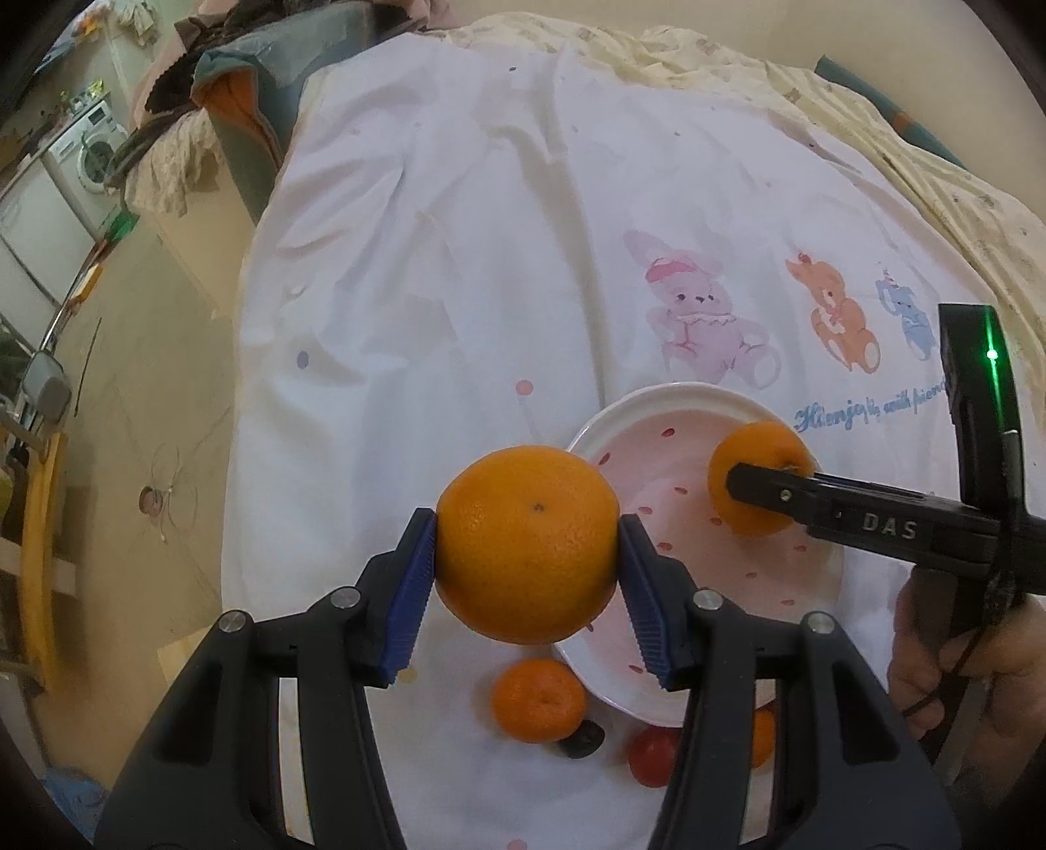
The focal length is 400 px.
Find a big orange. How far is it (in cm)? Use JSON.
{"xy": [528, 520], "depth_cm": 10.3}
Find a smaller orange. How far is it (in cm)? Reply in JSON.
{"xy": [539, 701], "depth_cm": 14.8}
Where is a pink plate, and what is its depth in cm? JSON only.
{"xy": [652, 444], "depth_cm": 23.4}
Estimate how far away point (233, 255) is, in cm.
56.2
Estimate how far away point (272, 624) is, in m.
0.066
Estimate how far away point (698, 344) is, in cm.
27.1
